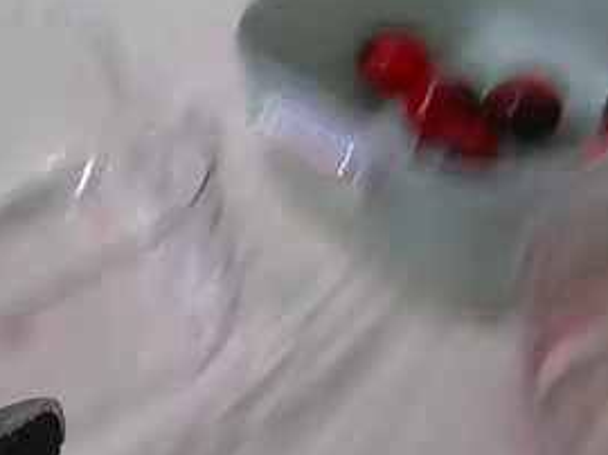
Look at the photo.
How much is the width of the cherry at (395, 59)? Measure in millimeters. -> around 27 mm
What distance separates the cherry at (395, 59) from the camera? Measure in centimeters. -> around 35.2 cm
